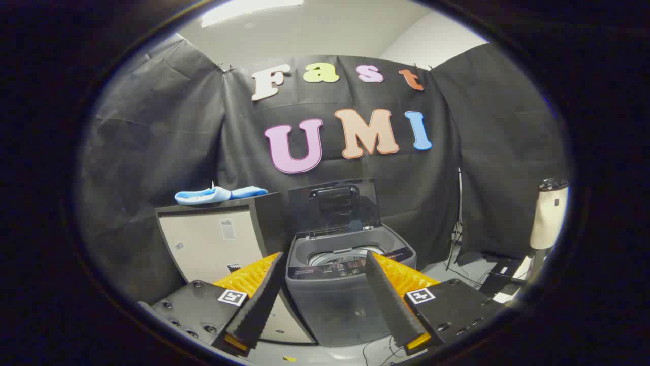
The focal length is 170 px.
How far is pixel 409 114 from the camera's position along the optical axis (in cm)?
84.3

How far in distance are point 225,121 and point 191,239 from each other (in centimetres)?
76.5

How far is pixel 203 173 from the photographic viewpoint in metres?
0.645

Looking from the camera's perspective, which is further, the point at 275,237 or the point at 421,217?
the point at 421,217

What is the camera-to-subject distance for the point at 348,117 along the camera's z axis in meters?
0.806

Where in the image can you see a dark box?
[500,277]

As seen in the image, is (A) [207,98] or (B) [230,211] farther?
(A) [207,98]

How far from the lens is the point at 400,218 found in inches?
33.75

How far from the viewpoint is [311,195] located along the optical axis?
626 mm

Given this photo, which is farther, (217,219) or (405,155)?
(405,155)

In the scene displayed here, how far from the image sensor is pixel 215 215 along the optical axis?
1.073 feet

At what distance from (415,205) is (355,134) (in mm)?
566

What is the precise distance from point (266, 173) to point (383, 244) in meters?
0.657

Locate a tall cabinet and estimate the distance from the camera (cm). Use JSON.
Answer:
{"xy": [216, 239], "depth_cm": 33.0}

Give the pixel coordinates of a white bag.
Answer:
(548, 216)

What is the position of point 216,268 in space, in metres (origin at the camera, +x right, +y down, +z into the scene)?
(-0.306, 0.249, 0.332)

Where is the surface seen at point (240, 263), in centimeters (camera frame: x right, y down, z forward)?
(-21.6, 21.0, 33.8)

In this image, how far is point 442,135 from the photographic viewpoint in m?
0.862

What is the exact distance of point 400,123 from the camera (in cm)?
83.9

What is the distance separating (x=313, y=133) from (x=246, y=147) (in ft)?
1.204

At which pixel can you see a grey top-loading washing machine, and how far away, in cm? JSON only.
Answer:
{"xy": [339, 284], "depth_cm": 34.3}
